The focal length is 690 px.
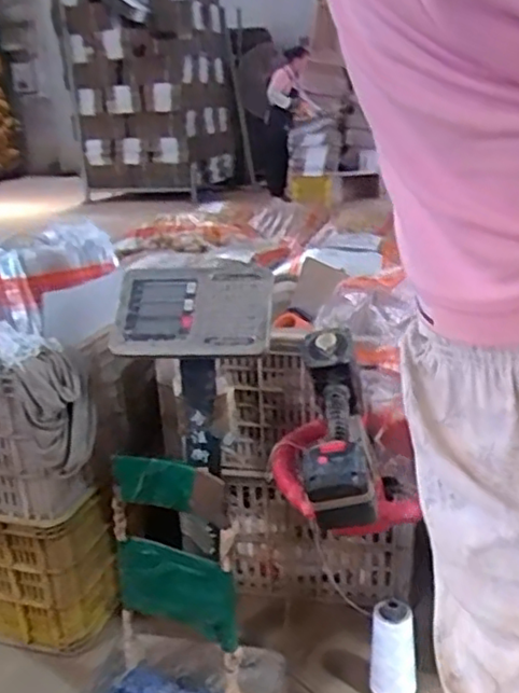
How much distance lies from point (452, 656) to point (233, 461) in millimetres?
1021

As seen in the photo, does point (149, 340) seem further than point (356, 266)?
No

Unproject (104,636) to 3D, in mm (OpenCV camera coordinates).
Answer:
(-305, 572, 1343)

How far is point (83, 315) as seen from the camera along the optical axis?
1.198 meters

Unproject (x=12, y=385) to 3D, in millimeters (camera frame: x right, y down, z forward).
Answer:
(-394, 62, 1097)

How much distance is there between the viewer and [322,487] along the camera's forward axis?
800 mm

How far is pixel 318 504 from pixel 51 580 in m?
0.675

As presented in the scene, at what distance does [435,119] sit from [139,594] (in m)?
0.966

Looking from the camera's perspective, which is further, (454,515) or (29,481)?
(29,481)

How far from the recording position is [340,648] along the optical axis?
1.313m

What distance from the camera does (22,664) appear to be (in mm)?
1262

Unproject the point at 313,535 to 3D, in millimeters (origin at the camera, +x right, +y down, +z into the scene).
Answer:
(112, 387, 1405)

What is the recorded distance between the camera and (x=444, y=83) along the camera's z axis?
0.700 ft

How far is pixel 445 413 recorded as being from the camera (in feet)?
0.978

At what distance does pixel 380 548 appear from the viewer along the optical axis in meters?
1.351

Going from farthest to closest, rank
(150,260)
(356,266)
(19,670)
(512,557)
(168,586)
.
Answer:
1. (150,260)
2. (356,266)
3. (19,670)
4. (168,586)
5. (512,557)

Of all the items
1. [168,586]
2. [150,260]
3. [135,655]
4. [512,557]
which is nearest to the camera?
[512,557]

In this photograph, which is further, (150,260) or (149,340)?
(150,260)

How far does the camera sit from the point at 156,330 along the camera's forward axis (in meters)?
1.079

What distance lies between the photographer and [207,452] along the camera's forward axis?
115.7cm

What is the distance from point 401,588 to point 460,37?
1.337 m

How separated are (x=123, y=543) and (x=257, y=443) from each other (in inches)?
15.13

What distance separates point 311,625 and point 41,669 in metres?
0.509
